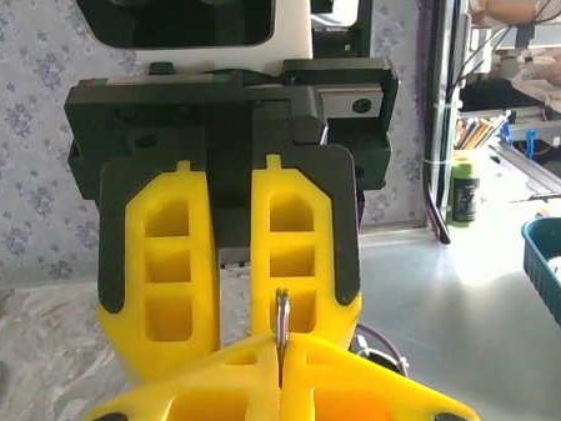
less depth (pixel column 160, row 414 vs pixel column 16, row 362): Pixel column 160, row 414
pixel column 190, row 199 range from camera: 12.1 centimeters
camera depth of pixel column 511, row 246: 74.3 centimeters
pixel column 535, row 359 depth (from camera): 55.2 centimeters
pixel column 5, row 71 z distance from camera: 64.6 centimeters
